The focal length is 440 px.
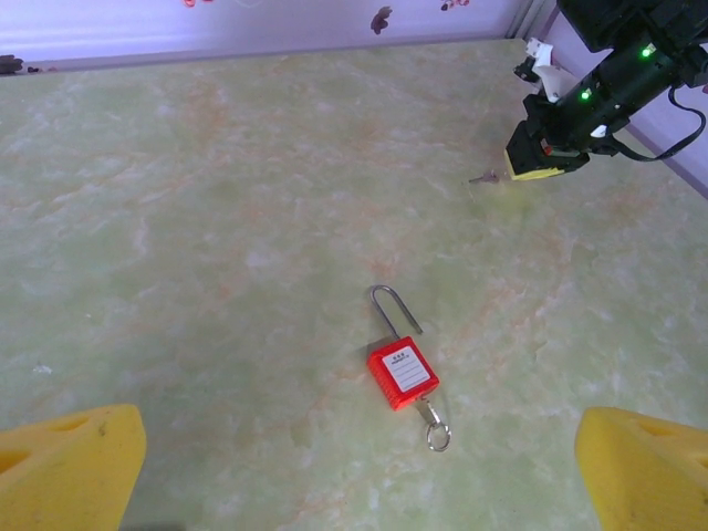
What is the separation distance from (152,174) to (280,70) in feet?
0.800

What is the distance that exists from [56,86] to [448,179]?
440 millimetres

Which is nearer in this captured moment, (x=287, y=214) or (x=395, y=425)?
(x=395, y=425)

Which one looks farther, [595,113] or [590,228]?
[590,228]

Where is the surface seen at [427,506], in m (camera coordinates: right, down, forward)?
(0.051, 0.167, 0.300)

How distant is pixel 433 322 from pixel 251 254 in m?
0.173

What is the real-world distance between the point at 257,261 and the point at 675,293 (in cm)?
45.8

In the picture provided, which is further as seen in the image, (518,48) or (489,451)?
(518,48)

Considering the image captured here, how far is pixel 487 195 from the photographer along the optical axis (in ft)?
1.669

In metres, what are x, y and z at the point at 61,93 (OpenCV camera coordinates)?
(-0.309, -0.181, 0.454)

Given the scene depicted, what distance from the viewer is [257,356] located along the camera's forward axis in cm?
33.6

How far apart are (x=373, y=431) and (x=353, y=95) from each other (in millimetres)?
424

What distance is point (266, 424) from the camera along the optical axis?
30.8 cm

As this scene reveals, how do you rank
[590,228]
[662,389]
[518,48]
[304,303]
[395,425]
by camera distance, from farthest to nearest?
[518,48] → [590,228] → [662,389] → [304,303] → [395,425]

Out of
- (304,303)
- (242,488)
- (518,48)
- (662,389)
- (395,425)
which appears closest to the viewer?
(242,488)

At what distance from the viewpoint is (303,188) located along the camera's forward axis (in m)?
0.450

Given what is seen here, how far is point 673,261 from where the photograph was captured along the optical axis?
0.514 meters

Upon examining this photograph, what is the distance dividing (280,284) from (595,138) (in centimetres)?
33.5

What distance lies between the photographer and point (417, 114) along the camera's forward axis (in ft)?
1.884

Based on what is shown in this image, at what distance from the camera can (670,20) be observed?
341 millimetres

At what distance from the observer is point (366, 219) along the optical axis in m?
0.444

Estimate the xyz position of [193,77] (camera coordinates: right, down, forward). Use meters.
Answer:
(-0.193, -0.224, 0.517)

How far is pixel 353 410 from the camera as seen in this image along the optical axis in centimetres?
32.8
